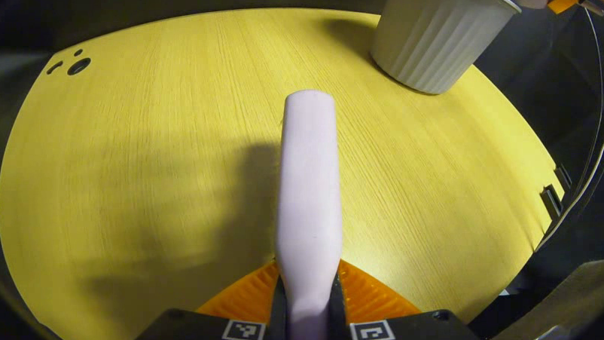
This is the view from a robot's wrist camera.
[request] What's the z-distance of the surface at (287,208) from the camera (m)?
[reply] about 0.116m
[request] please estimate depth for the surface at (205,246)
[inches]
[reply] about 6.7in
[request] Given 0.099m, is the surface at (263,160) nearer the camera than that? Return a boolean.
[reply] false
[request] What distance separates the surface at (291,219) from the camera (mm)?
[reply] about 113mm
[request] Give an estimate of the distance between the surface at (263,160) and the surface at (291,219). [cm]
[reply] about 11.4cm
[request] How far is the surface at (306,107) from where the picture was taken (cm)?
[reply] about 14.0cm
